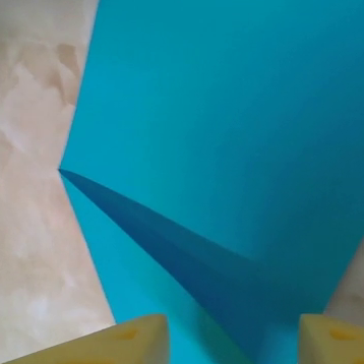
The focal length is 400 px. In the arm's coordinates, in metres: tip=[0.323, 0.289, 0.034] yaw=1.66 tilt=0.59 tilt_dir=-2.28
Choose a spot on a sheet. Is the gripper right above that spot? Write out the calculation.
Sheet: pixel (293, 87)
Going straight down, the gripper lands at: (267, 303)
Gap right in the image: about 0.008 m
Gap up in the image: about 0.059 m
Image right, in the arm's axes = (cos(yaw), sin(yaw)) = (cos(1.66), sin(1.66)) = (-0.089, 0.996)
Image up, in the arm's axes = (-sin(yaw), cos(yaw)) = (-0.996, -0.089)
Move = gap right * image right + gap up * image up = 0.008 * (-0.089, 0.996) + 0.059 * (-0.996, -0.089) = (-0.059, 0.003) m
Goal = tip + move = (0.323, 0.289) + (-0.059, 0.003) = (0.264, 0.292) m
Length of the move = sqrt((-0.059)^2 + 0.003^2) = 0.059 m
Lined up (within 0.02 m)? 0.059 >= 0.02, so no
